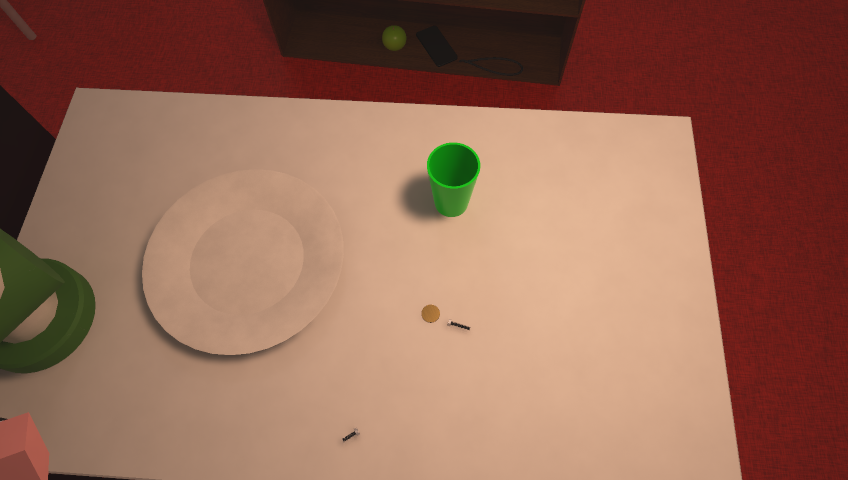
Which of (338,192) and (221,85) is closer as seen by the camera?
(338,192)

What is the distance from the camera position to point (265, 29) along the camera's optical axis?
196.4 centimetres

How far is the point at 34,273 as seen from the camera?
63.2 cm

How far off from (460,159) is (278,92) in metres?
1.266

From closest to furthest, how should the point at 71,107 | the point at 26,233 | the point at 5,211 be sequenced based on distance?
1. the point at 26,233
2. the point at 71,107
3. the point at 5,211

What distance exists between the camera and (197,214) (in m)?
0.792

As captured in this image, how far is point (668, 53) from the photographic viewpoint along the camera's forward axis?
1897 millimetres

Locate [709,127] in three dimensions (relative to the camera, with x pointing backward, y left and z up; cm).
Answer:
(-177.7, -86.4, 34.0)

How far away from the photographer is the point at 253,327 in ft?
2.384

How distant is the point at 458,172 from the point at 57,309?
1.722 ft

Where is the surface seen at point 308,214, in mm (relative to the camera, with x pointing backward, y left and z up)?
(-789, 155, 34)

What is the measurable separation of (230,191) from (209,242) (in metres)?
0.076

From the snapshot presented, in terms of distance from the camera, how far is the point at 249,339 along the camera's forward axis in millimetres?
716

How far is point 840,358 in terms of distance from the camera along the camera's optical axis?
58.45 inches

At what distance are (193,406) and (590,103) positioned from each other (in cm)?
150.6

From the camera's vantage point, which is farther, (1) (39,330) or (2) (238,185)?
(2) (238,185)

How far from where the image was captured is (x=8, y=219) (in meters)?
0.958
